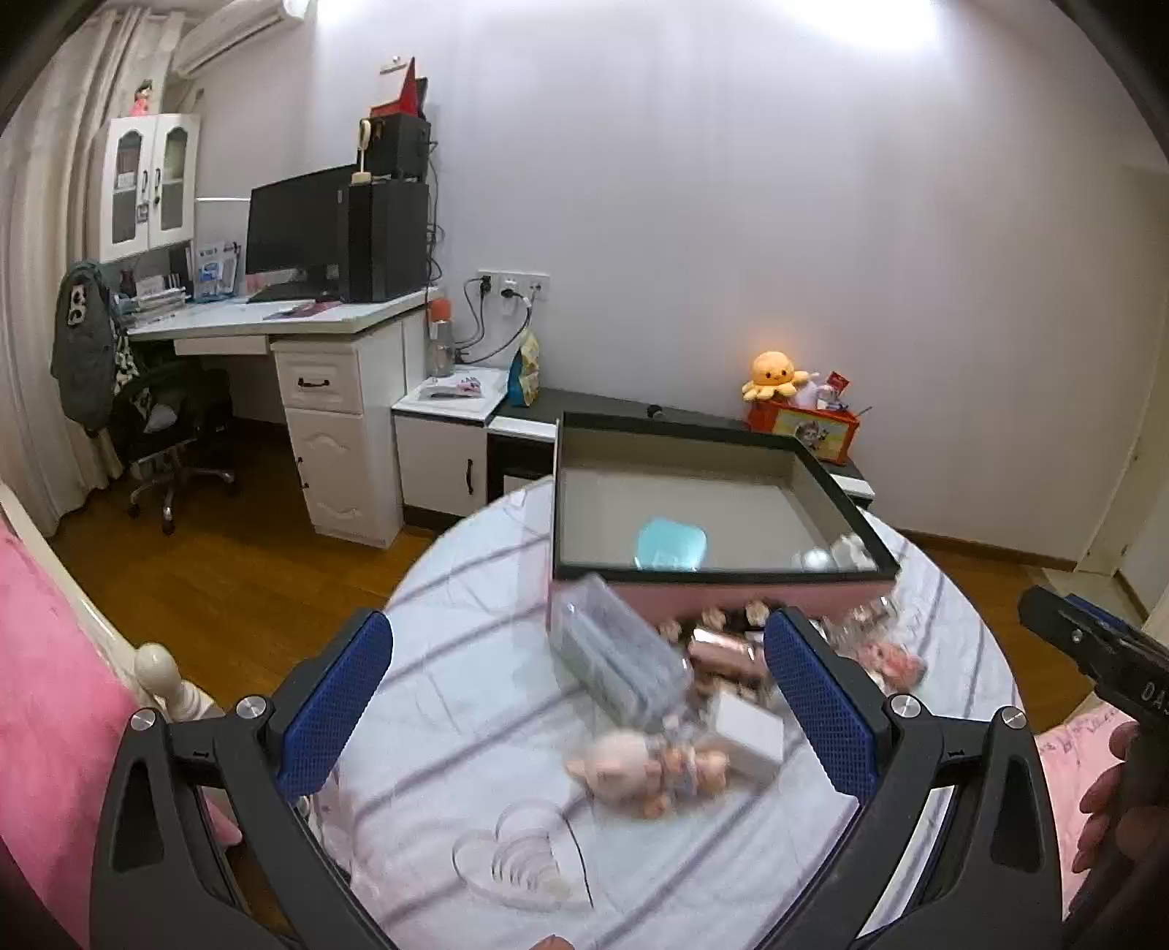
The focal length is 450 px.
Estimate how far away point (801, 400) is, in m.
1.244
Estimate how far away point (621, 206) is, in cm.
121.5
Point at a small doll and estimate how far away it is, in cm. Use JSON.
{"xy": [644, 764], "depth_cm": 19.0}
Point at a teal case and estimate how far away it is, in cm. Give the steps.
Location: (671, 543)
Opposite edges: (636, 542), (706, 549)
Size in the image = sqrt((706 - 636)^2 + (549 - 542)^2) = 70 px
Actual size ≈ 5.4 cm
Depth = focal length * actual size / size in the image = 450 * 5.4 / 70 = 34.7 cm
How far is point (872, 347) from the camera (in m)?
1.280
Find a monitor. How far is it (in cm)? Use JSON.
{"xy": [307, 242], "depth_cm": 121.1}
